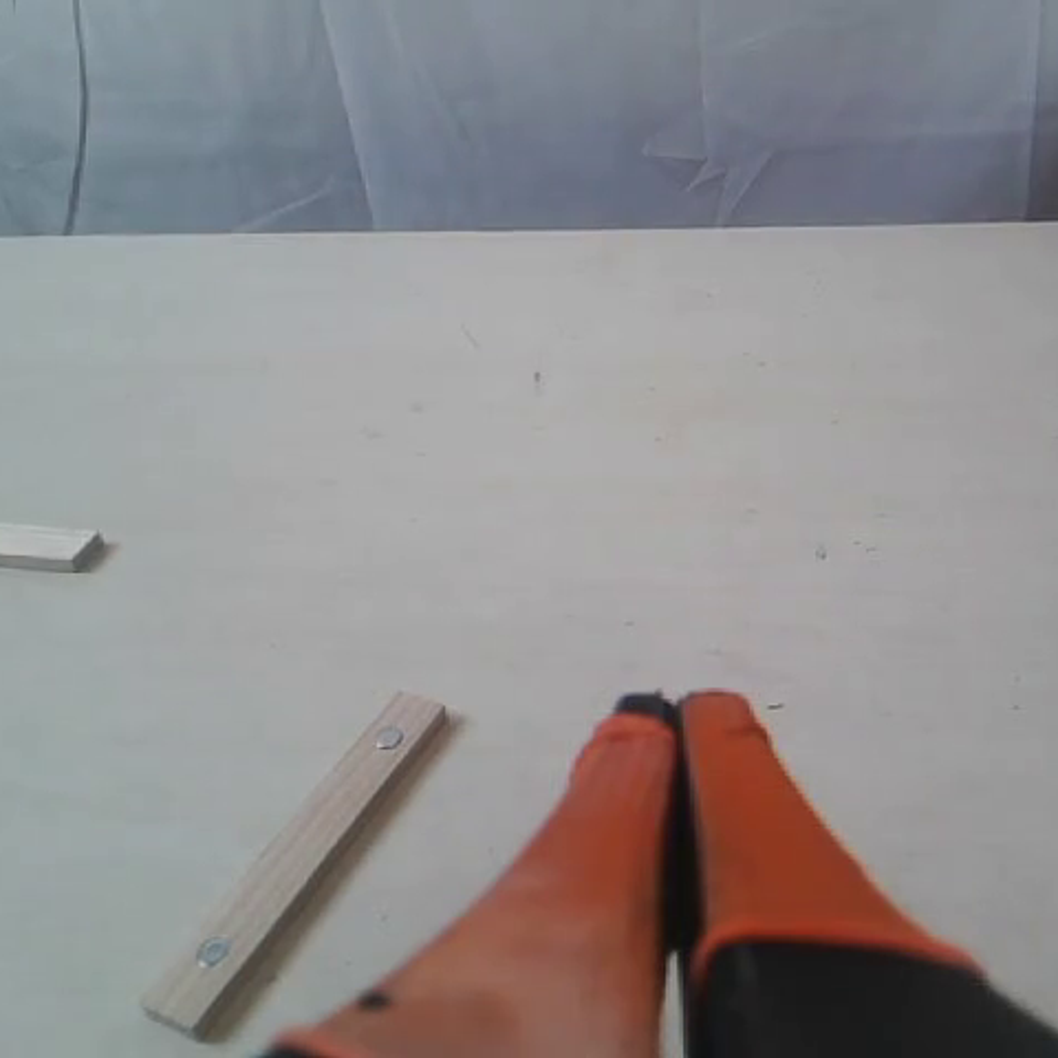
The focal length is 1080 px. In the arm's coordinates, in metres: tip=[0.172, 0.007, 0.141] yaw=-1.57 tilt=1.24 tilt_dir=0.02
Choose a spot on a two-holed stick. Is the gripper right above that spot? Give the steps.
Two-holed stick: at (296, 856)
Going straight down, the gripper lands: below the picture
Gap right in the picture: about -0.114 m
Gap up in the picture: about 0.098 m
Picture right, in the arm's axes = (cos(yaw), sin(yaw)) = (cos(-1.57), sin(-1.57)) = (0.001, -1.000)
Picture up, in the arm's axes = (-sin(yaw), cos(yaw)) = (1.000, 0.001)
Move = gap right * picture right + gap up * picture up = -0.114 * (0.001, -1.000) + 0.098 * (1.000, 0.001) = (0.098, 0.114) m
New position = tip + move = (0.172, 0.007) + (0.098, 0.114) = (0.270, 0.121) m
Distance to move = sqrt(0.098^2 + 0.114^2) = 0.150 m
Lined up (within 0.02 m)? 0.150 >= 0.02, so no
